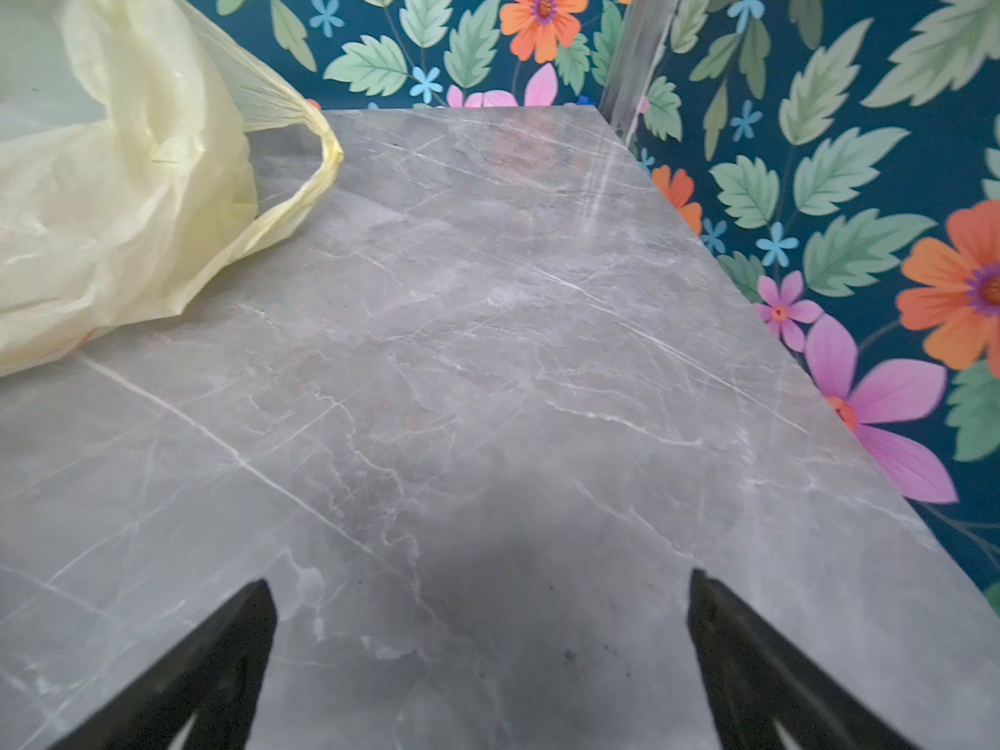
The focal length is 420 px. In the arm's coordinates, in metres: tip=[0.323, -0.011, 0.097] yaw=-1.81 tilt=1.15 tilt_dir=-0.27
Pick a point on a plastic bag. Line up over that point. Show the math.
Plastic bag: at (52, 235)
Going straight down, the gripper lands at: (459, 654)
Offset right in the picture ≈ -0.152 m
Offset up in the picture ≈ 0.109 m
Picture right, in the arm's axes = (cos(yaw), sin(yaw)) = (cos(-1.81), sin(-1.81)) = (-0.237, -0.972)
Picture up, in the arm's axes = (-sin(yaw), cos(yaw)) = (0.972, -0.237)
Move = offset right × picture right + offset up × picture up = -0.152 × (-0.237, -0.972) + 0.109 × (0.972, -0.237) = (0.142, 0.122) m
New position = tip + move = (0.323, -0.011) + (0.142, 0.122) = (0.465, 0.111) m
Distance to move = √(0.142² + 0.122²) = 0.187 m
Lined up to begin with (within 0.02 m)? 0.187 ≥ 0.02, so no
